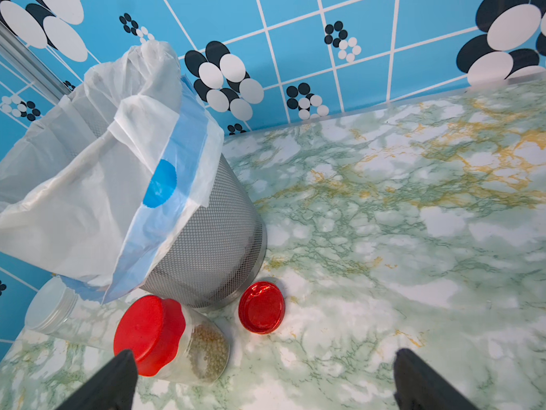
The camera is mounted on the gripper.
[request] Determine whether the spot at x=191, y=59 is positioned at a distance of less than 0.23 m from the camera.
[reply] No
[request] please estimate depth for the spot at x=88, y=291
Use m.
[reply] That's 0.230 m.
[request] How far is the spot at x=165, y=57 from where the picture was taken? Use m.
[reply] Depth: 0.236 m.
[request] Checking: how far is the spot at x=111, y=40 from my camera right now? Use m.
[reply] Somewhere near 0.561 m.
[request] Report the depth value at the spot at x=91, y=155. Use m.
[reply] 0.183 m or so.
[request] Estimate the true distance between the spot at x=111, y=40 and the spot at x=165, y=57. Use m.
[reply] Straight line: 0.461 m.
